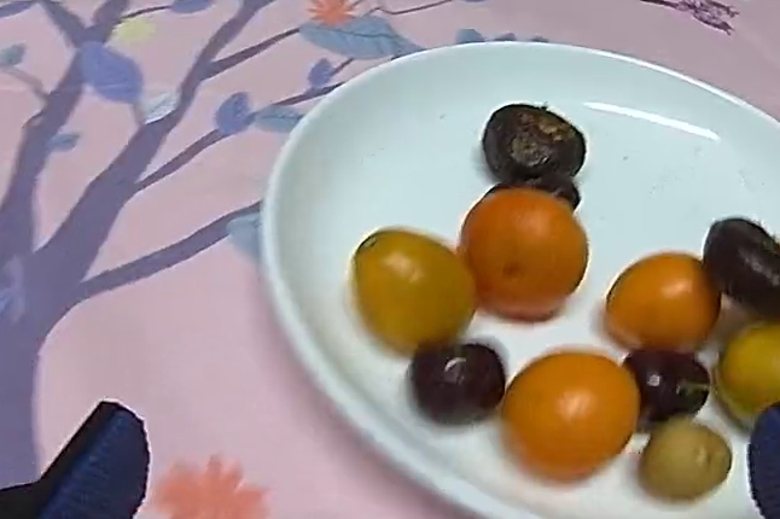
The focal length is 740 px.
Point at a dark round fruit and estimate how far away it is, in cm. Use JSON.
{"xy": [453, 378], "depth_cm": 20.3}
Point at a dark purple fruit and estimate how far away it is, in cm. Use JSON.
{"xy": [527, 144], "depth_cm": 29.5}
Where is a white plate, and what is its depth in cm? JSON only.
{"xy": [385, 155], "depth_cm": 30.1}
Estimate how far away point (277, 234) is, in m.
0.23
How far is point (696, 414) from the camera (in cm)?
21.3
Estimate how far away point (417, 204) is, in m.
0.29
